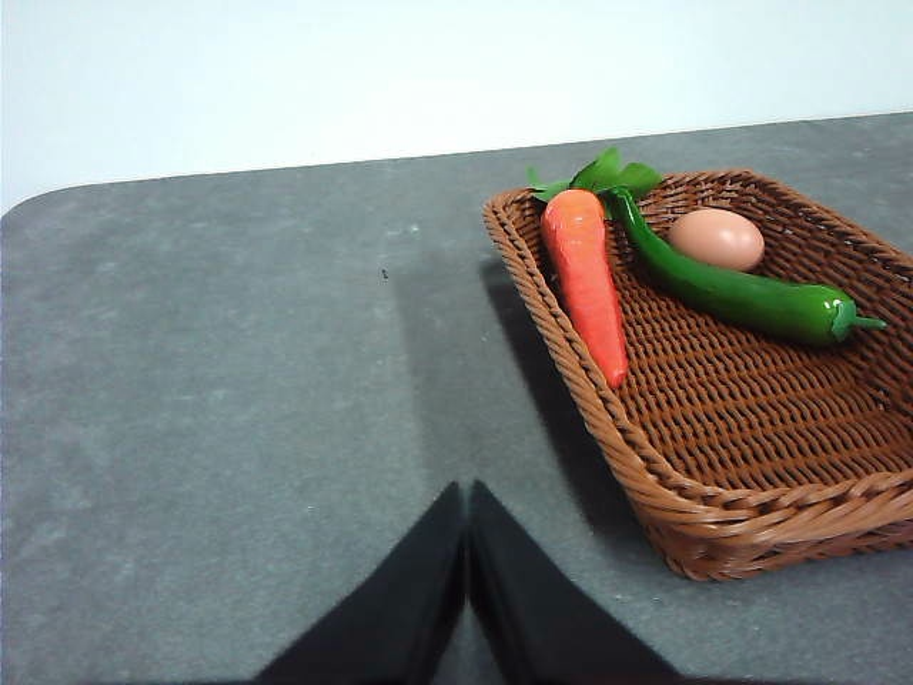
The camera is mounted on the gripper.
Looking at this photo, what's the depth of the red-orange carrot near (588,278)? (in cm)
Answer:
About 36.2 cm.
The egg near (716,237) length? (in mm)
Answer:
About 57 mm.
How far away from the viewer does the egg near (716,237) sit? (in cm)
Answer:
About 40.4 cm.
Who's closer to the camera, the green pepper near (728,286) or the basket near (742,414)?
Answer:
The basket.
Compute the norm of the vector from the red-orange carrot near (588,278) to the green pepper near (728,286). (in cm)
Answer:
About 8.2 cm.
